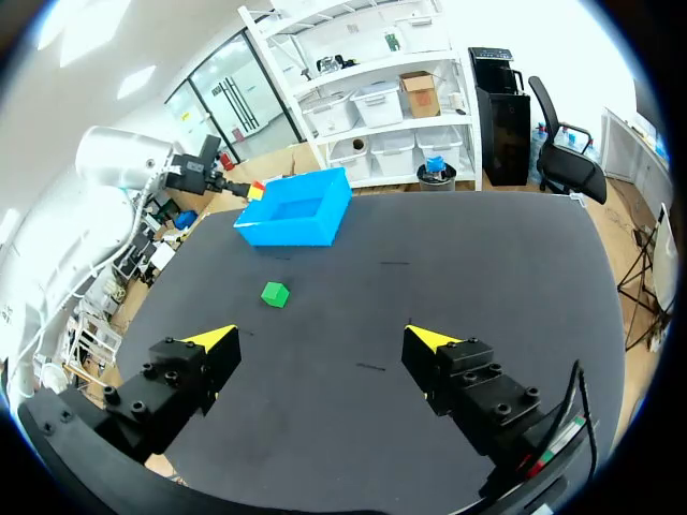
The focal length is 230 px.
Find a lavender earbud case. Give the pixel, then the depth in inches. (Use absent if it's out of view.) absent
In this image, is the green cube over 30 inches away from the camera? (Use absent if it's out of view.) Nope.
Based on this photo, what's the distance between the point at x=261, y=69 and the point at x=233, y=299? 144.4 inches.
